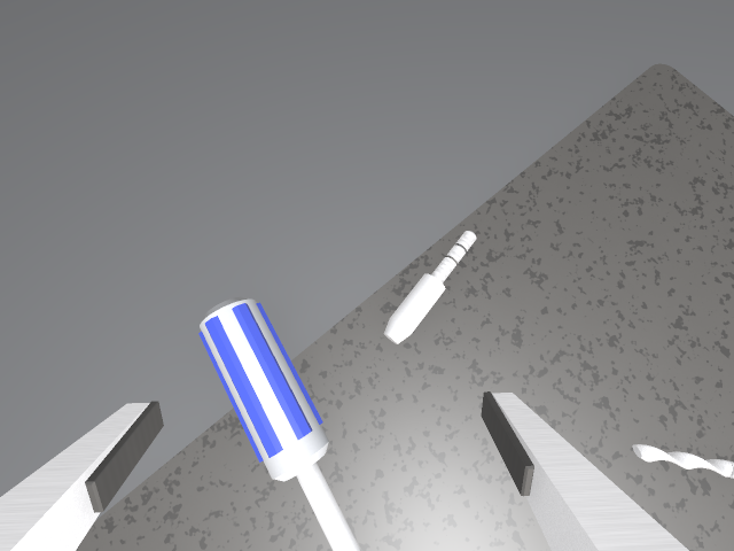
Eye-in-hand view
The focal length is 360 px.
* **further back: the plug at pixel x=426, y=293 or the screwdriver at pixel x=273, y=405:** the plug
* **further back: the spot at x=279, y=433 or the spot at x=616, y=367:** the spot at x=616, y=367
* **further back: the spot at x=426, y=361 or the spot at x=504, y=83:** the spot at x=504, y=83
* **the spot at x=449, y=378 z distance from camera:** 16.0 centimeters
* **camera depth of the spot at x=149, y=400:** 15.7 centimeters
* **the spot at x=127, y=305 depth from viewpoint:** 16.7 centimeters
* **est. distance the plug at pixel x=426, y=293 to the screwdriver at pixel x=273, y=405:** 7.6 centimeters
